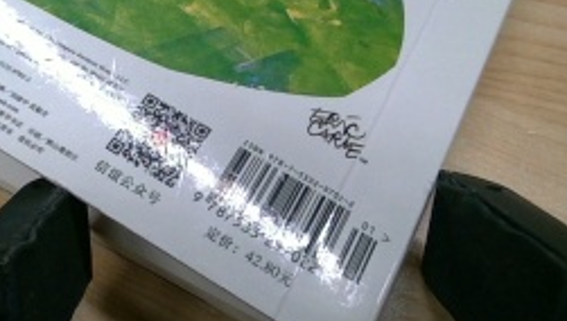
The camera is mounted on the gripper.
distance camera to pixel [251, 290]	82 mm
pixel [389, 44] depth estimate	104 mm
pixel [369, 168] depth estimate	92 mm
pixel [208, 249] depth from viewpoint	82 mm
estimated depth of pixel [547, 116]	130 mm
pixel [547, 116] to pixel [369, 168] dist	63 mm
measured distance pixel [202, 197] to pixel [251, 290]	18 mm
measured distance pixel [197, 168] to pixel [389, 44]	46 mm
